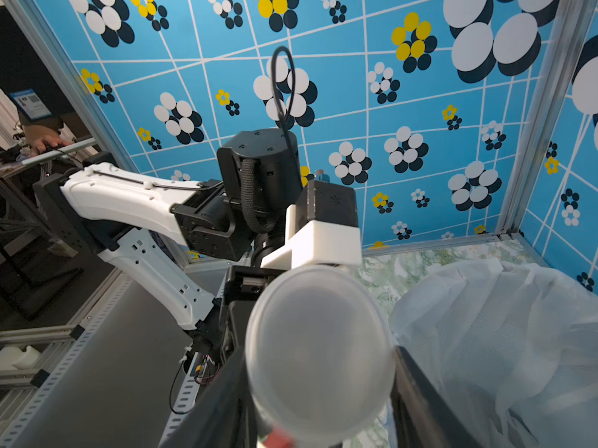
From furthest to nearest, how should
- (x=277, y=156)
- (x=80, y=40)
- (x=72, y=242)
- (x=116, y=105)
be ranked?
(x=116, y=105)
(x=80, y=40)
(x=72, y=242)
(x=277, y=156)

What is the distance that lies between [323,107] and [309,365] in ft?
1.811

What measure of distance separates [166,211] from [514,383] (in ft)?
1.657

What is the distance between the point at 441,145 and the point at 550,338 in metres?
0.433

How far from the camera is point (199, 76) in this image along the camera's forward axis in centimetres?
54.1

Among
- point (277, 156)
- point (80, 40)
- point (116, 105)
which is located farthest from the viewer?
point (116, 105)

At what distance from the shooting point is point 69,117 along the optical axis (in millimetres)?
685

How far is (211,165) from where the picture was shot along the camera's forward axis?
2.161 ft

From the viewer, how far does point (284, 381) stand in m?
0.087

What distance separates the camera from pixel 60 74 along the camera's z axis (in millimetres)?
537

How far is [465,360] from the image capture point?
0.378m

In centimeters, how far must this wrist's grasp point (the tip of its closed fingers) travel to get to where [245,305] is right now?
8.4

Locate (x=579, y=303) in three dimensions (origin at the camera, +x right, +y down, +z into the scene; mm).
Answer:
(288, 77, 243)

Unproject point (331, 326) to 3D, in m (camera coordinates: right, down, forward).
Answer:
(0.013, 0.035, 0.093)

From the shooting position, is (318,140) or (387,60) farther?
(318,140)

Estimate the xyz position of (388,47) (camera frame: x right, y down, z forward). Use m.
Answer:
(0.177, -0.326, 0.482)

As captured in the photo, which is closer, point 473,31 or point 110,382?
point 473,31

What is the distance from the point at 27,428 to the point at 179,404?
0.343 metres

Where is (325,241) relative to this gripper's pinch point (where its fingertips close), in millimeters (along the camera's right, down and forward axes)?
(8, -41, 28)

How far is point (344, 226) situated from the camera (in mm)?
131

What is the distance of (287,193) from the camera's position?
0.225 metres

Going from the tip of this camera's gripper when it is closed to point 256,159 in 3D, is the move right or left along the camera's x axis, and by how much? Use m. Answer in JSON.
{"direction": "left", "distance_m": 0.039}

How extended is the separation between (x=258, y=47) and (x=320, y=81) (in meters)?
0.139

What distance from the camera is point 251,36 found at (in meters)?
0.492

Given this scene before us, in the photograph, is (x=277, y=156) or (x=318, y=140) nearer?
(x=277, y=156)

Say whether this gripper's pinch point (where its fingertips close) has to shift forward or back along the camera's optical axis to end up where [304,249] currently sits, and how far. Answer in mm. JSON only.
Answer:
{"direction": "forward", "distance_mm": 26}

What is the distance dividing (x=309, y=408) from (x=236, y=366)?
0.029m
